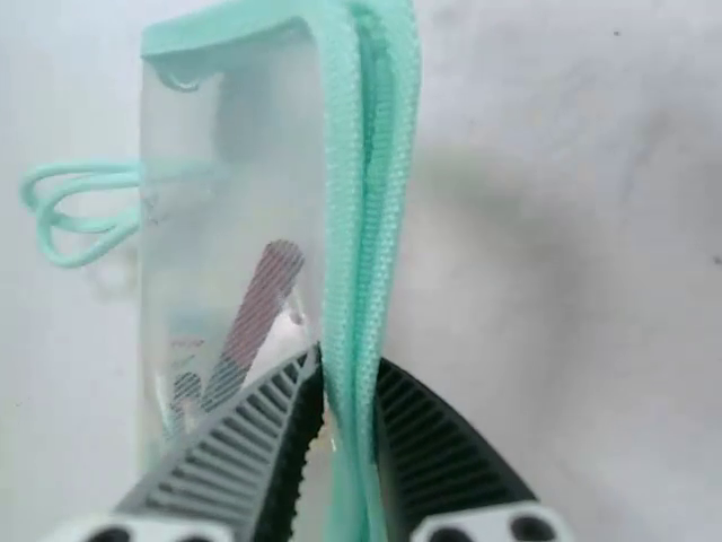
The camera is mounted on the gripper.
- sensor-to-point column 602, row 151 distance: 0.161 m
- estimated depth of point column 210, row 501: 0.076 m
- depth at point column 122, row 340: 0.266 m
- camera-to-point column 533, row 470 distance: 0.185 m
